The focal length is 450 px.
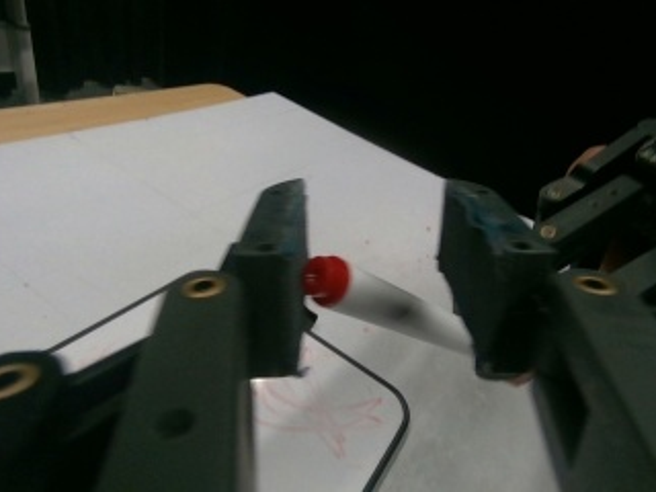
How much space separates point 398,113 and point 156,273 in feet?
2.077

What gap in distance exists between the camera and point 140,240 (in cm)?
30.7

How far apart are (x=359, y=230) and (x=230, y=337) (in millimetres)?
324

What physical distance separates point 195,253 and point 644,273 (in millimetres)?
259

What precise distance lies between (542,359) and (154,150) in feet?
1.305

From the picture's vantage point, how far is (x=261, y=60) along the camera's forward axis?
107.2cm

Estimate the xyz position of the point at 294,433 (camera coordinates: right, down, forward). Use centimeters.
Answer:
(-1.6, 9.1, 21.6)

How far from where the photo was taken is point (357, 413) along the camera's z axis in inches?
9.21

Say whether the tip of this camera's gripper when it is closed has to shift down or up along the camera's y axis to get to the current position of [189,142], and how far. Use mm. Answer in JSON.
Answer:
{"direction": "up", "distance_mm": 96}

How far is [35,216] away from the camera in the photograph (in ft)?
0.990

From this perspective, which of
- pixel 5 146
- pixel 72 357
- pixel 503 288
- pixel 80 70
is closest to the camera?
pixel 503 288

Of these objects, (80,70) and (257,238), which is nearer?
(257,238)

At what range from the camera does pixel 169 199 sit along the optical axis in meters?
0.355

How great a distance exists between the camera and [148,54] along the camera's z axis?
212.2cm

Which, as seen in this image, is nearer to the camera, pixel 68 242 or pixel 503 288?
pixel 503 288

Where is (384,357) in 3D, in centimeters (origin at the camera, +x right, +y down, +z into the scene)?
(3.5, 6.9, 27.4)

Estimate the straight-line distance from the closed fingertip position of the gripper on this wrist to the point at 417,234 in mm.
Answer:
305

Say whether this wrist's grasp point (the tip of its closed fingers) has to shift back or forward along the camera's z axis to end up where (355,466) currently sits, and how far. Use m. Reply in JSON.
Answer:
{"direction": "forward", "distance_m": 0.102}

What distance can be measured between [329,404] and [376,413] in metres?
0.026

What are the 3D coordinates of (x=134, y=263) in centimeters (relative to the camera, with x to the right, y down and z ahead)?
(-12.3, 1.1, 28.9)

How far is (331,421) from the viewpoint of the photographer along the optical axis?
226 millimetres

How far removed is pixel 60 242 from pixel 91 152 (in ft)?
0.405

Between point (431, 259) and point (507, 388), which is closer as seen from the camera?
point (507, 388)

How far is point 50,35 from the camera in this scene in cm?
173.6

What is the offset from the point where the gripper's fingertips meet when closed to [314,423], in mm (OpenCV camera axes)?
(-17, 93, 116)

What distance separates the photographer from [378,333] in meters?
0.290

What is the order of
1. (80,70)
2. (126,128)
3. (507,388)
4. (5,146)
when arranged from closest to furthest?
1. (507,388)
2. (5,146)
3. (126,128)
4. (80,70)
